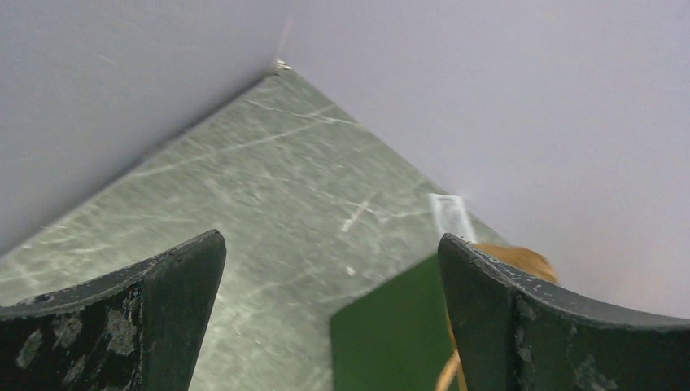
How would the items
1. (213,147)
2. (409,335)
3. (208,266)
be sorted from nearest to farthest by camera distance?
(208,266) → (409,335) → (213,147)

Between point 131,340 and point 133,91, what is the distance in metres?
0.420

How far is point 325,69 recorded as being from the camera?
673 mm

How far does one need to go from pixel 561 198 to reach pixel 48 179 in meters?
0.730

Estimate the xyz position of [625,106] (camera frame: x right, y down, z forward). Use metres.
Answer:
(0.384, -0.125, 0.473)

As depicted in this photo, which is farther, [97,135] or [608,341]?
[97,135]

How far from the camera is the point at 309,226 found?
54.3cm

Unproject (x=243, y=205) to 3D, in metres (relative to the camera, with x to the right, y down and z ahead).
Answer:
(-0.147, 0.011, 0.516)

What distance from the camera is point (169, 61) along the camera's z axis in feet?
1.438

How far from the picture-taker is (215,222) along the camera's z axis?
0.488 m

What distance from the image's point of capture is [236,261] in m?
0.472

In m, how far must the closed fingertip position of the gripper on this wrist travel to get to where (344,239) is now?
0.410

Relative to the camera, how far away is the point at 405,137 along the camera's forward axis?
67.4cm

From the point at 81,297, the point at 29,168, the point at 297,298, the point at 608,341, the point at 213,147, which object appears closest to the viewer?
the point at 608,341

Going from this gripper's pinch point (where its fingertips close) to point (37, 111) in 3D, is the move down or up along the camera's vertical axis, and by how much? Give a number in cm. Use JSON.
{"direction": "up", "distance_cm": 9.8}

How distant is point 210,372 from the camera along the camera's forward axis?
1.310 ft

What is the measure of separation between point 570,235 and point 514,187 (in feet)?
0.437

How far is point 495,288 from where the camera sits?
9.2 cm

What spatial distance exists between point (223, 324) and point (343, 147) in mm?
362

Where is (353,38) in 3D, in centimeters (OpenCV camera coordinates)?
(1.7, -27.6, 60.8)

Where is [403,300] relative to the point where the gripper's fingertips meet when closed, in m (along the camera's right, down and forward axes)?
(0.060, 0.076, 0.171)

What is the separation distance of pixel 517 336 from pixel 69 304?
9.9cm

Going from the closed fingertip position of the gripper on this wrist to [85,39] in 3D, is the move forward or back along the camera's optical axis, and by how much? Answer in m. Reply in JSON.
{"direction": "forward", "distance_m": 0.170}

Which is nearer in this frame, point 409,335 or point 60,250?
point 409,335

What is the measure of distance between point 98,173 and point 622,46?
26.96 inches

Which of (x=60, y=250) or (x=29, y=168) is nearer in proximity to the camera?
(x=29, y=168)

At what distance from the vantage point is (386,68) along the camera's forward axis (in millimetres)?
609
